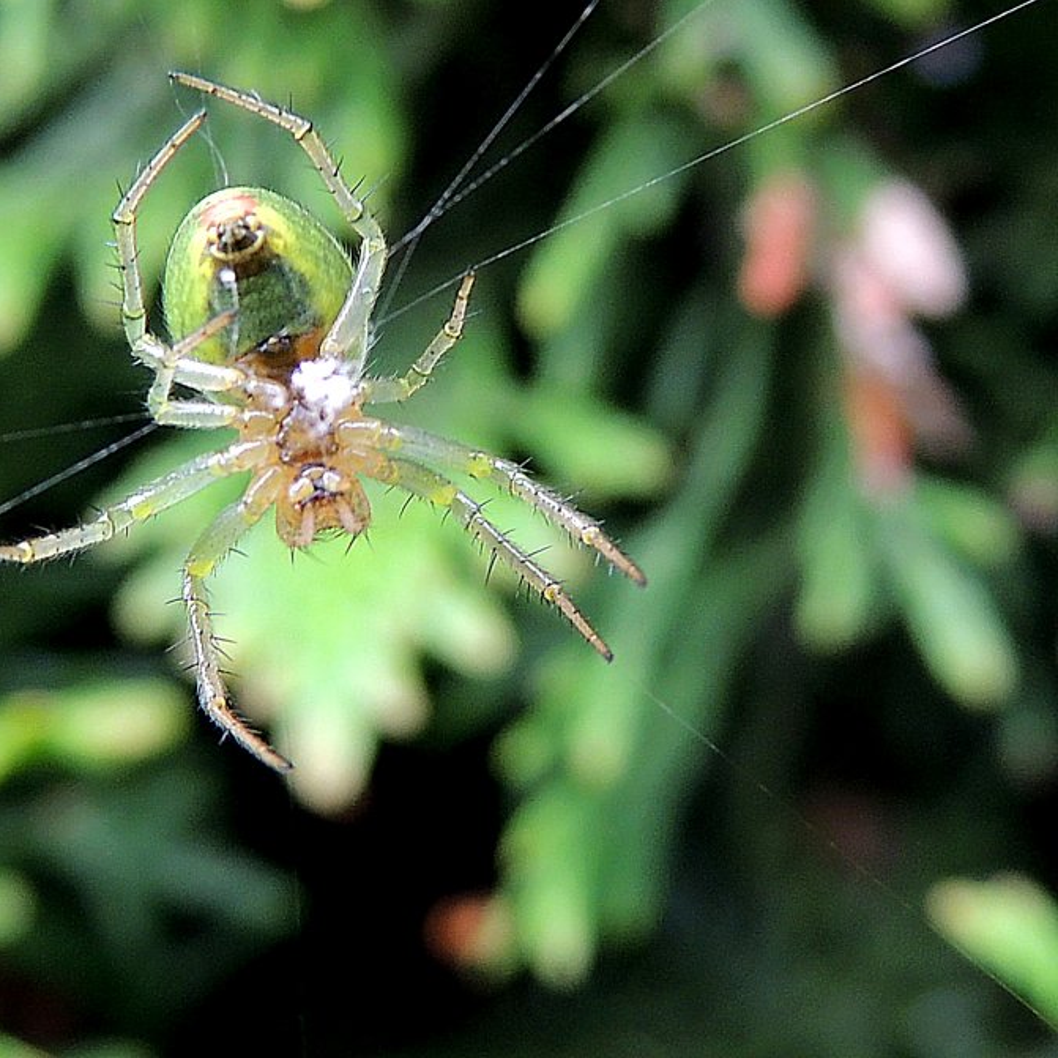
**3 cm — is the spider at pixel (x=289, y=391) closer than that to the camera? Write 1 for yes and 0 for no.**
0

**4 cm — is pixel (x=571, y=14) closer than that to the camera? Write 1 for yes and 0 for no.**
0

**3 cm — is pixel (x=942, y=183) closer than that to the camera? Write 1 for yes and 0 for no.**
0

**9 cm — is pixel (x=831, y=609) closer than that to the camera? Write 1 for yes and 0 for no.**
1

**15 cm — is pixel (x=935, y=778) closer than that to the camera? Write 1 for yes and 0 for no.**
1

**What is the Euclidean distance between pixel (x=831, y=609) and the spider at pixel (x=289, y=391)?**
Roughly 1.7 cm.

